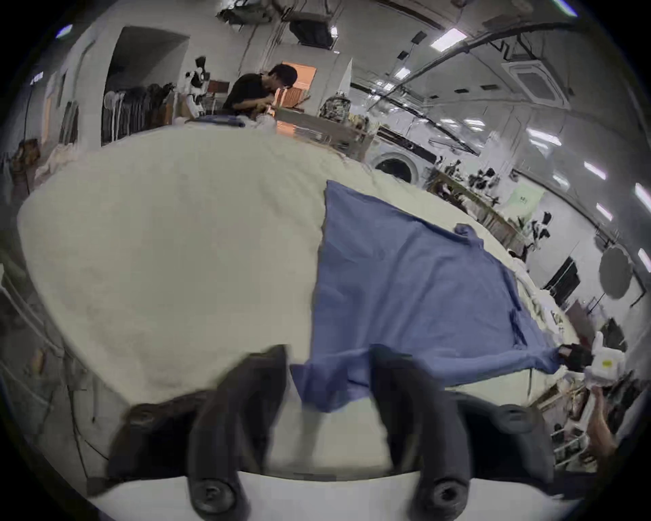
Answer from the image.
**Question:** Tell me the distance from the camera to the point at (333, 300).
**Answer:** 21.2 cm.

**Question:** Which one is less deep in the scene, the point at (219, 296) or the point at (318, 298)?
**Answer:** The point at (219, 296).

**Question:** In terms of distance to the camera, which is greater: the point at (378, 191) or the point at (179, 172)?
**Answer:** The point at (378, 191).

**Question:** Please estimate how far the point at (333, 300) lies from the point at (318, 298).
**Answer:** 1.8 cm.

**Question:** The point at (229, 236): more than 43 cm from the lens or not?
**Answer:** No.

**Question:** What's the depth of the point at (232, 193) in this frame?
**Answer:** 28.3 cm.

